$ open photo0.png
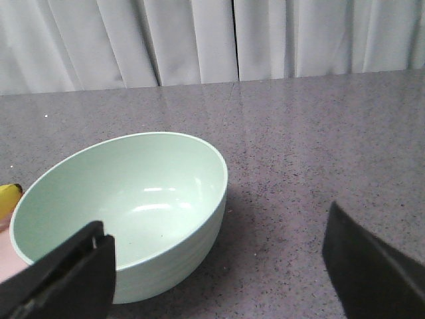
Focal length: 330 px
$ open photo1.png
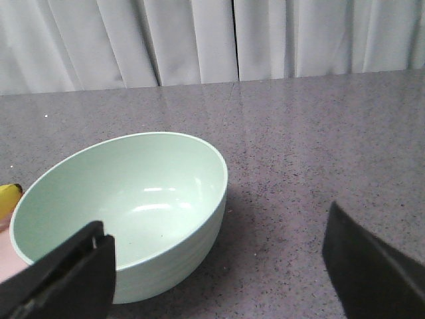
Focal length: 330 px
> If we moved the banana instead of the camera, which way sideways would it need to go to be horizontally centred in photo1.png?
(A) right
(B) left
A
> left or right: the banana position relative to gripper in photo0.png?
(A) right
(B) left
B
